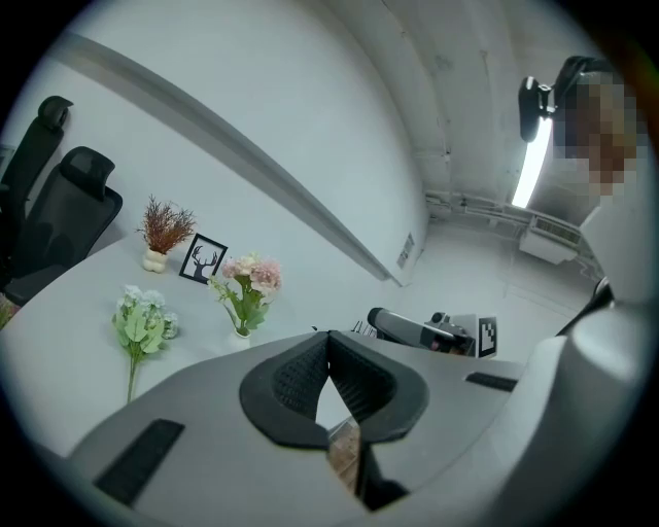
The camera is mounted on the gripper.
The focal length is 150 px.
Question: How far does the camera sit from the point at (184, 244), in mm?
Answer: 671

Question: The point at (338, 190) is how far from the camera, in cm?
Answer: 112.0

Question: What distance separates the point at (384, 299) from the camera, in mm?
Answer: 2597

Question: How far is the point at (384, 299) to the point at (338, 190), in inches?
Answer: 83.9

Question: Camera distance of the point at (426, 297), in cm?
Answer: 241.7

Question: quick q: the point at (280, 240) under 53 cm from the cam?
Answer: No

